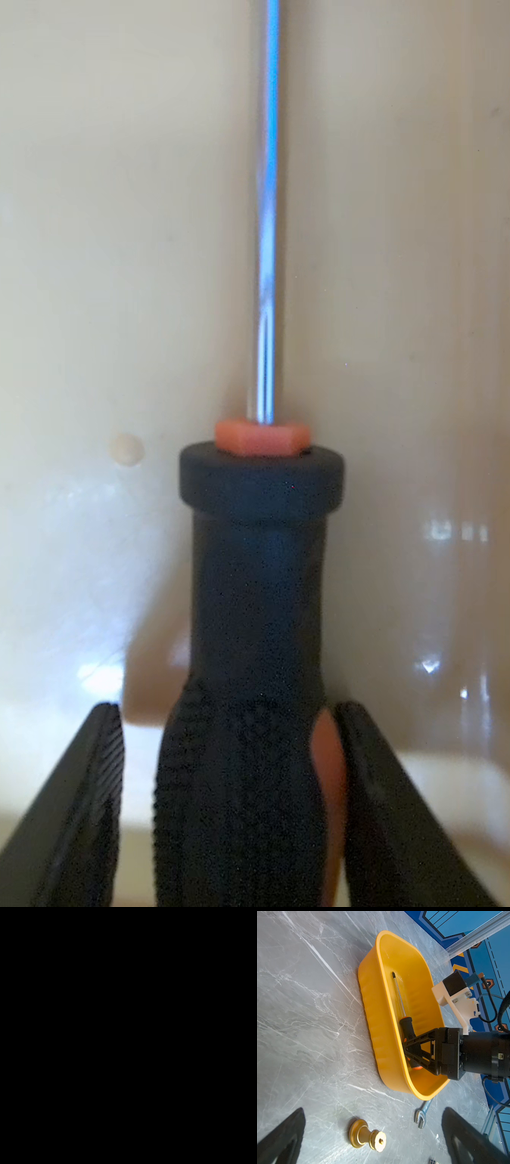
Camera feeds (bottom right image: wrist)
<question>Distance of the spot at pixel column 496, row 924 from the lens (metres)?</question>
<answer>Approximately 0.621m.</answer>
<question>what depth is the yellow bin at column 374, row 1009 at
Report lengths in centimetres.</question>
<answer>About 21.2cm from the camera.</answer>
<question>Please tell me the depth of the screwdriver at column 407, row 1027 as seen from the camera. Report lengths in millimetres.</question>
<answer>About 292mm.</answer>
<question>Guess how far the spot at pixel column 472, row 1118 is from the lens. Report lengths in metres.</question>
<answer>It's 0.493m away.</answer>
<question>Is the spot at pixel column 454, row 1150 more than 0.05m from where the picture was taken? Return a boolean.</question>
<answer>True</answer>
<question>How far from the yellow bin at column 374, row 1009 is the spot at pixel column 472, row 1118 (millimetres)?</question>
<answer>Roughly 510mm.</answer>
